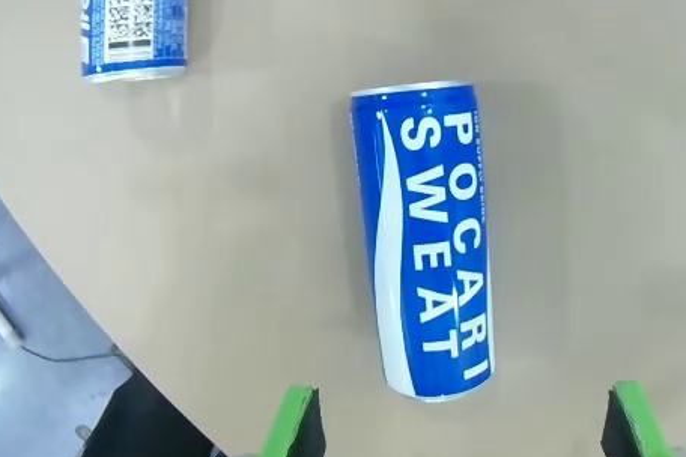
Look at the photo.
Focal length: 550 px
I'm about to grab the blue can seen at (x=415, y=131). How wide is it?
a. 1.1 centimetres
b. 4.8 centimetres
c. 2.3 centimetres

b. 4.8 centimetres

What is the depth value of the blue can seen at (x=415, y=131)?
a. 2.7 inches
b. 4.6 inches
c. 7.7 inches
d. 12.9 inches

c. 7.7 inches

